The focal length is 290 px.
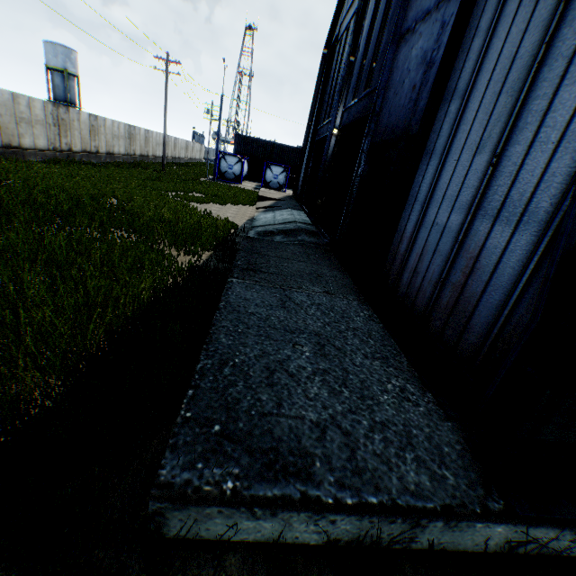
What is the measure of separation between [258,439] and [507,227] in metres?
3.75

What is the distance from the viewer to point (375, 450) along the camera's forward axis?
2.84 meters

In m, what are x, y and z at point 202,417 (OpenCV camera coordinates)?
(-0.83, 1.25, 2.79)

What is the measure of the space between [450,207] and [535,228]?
5.30 feet

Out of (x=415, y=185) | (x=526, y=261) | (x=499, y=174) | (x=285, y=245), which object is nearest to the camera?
(x=526, y=261)

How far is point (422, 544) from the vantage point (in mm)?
2555

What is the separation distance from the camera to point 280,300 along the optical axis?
5562 mm

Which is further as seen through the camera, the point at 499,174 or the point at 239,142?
the point at 239,142

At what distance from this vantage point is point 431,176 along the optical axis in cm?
533

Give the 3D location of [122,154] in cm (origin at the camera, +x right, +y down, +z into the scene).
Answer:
(-1650, -1336, 2878)

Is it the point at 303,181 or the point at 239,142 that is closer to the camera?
the point at 303,181

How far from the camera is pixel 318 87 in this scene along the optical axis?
23.2 metres

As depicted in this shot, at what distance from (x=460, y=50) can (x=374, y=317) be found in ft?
16.3

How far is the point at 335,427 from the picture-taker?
3000 millimetres

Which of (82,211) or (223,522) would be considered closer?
(223,522)

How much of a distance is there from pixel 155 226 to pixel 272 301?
6067 mm

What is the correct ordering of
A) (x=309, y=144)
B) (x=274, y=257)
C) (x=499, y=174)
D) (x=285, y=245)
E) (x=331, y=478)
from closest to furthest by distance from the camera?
1. (x=331, y=478)
2. (x=499, y=174)
3. (x=274, y=257)
4. (x=285, y=245)
5. (x=309, y=144)

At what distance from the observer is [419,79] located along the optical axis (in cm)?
638

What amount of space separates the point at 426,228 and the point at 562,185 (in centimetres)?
231

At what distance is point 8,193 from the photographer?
909cm

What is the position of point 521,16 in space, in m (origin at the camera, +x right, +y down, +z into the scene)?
(3.11, -3.61, 3.84)

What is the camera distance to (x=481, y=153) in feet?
13.7

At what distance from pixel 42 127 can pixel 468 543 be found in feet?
87.0
